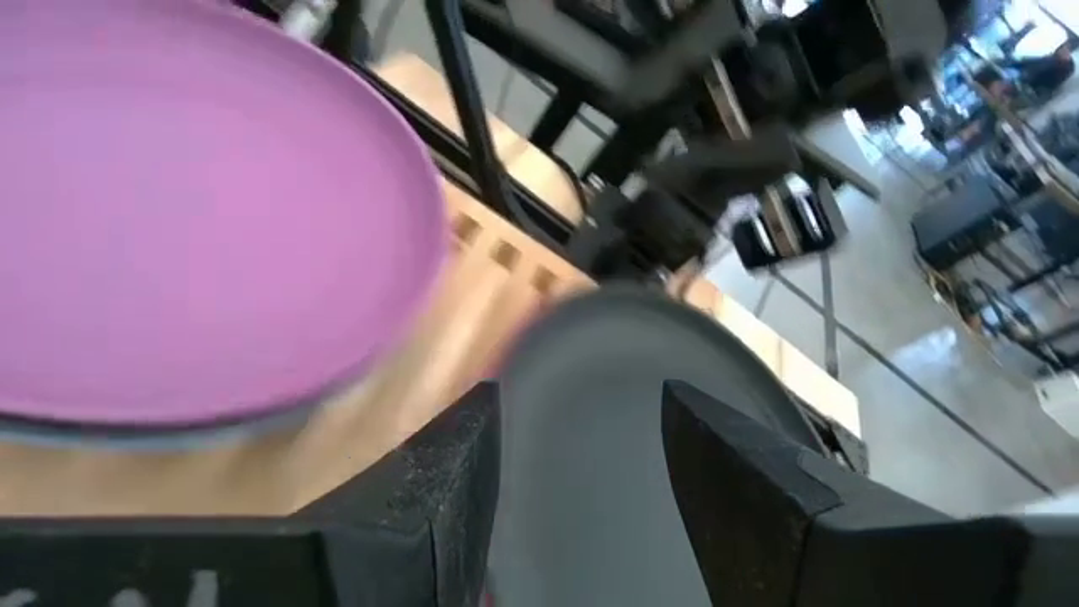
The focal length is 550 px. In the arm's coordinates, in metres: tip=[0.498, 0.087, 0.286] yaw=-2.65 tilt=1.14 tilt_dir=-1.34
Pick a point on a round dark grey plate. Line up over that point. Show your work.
Round dark grey plate: at (590, 547)
Where the gripper would land: (407, 545)
Error right in the image ~ 0.075 m
Error up in the image ~ 0.012 m
Image right, in the arm's axes = (cos(yaw), sin(yaw)) = (cos(-2.65), sin(-2.65)) = (-0.882, -0.472)
Image up, in the arm's axes = (-sin(yaw), cos(yaw)) = (0.472, -0.882)
Move = error right * image right + error up * image up = 0.075 * (-0.882, -0.472) + 0.012 * (0.472, -0.882) = (-0.060, -0.046) m
Target = tip + move = (0.498, 0.087) + (-0.060, -0.046) = (0.438, 0.041) m
Length of the move = sqrt((-0.060)**2 + (-0.046)**2) = 0.076 m
Lined up before the move (within 0.02 m)? 0.076 >= 0.02, so no
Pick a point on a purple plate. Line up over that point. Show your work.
Purple plate: at (223, 204)
Where the gripper would land: (407, 545)
Error right in the image ~ -0.094 m
Error up in the image ~ 0.108 m
Image right, in the arm's axes = (cos(yaw), sin(yaw)) = (cos(-2.65), sin(-2.65)) = (-0.882, -0.472)
Image up, in the arm's axes = (-sin(yaw), cos(yaw)) = (0.472, -0.882)
Move = error right * image right + error up * image up = -0.094 * (-0.882, -0.472) + 0.108 * (0.472, -0.882) = (0.134, -0.051) m
Target = tip + move = (0.498, 0.087) + (0.134, -0.051) = (0.632, 0.036) m
Length of the move = sqrt(0.134**2 + (-0.051)**2) = 0.143 m
Lined up before the move (within 0.02 m)? 0.143 >= 0.02, so no
